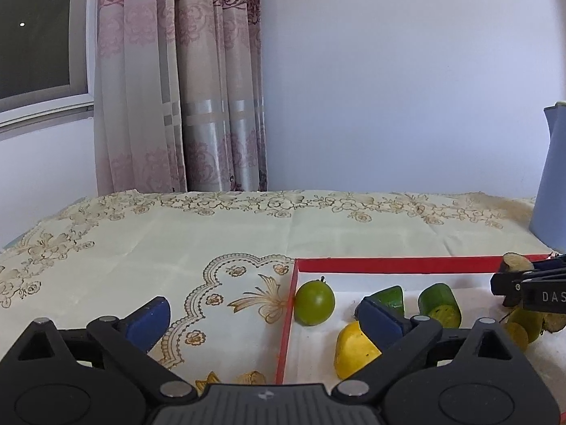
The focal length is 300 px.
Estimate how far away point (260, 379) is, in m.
0.19
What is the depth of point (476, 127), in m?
0.87
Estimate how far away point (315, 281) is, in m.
0.24
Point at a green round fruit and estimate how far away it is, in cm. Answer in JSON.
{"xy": [313, 298], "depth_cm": 23.1}
